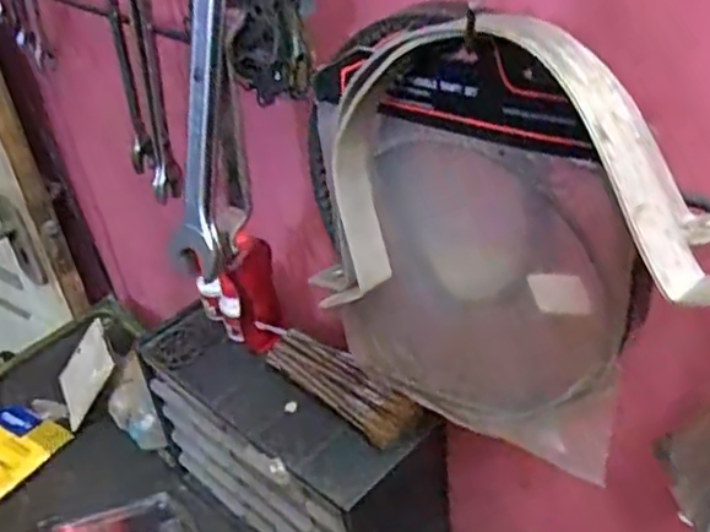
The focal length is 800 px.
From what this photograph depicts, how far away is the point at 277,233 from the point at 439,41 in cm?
38.2

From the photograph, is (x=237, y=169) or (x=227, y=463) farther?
(x=227, y=463)

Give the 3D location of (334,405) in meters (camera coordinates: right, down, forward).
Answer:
(-0.018, 0.120, 0.692)

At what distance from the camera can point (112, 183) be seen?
106.3 centimetres

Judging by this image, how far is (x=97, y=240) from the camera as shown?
3.740ft

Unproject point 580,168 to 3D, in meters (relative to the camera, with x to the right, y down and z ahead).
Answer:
(0.114, -0.049, 0.406)

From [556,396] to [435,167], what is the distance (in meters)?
0.155

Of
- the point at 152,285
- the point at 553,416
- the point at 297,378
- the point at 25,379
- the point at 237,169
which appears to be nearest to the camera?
the point at 553,416

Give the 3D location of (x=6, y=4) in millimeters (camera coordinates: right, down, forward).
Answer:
(-389, -292, 897)

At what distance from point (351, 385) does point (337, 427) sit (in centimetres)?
4.0

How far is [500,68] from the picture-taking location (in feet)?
1.311

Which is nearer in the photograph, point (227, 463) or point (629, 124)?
point (629, 124)

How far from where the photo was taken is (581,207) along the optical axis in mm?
417

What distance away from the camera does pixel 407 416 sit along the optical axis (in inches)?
25.15

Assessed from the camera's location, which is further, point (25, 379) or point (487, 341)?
point (25, 379)

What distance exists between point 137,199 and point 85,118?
0.488ft

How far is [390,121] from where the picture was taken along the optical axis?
18.79 inches

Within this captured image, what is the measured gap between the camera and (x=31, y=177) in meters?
1.057

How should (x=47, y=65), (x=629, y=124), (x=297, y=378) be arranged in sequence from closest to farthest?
(x=629, y=124)
(x=297, y=378)
(x=47, y=65)

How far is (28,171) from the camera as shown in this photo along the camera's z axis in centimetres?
105.4

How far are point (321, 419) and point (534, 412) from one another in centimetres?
24.7

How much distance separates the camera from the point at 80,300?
1.227 m

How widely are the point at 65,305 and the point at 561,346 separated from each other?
91.5cm
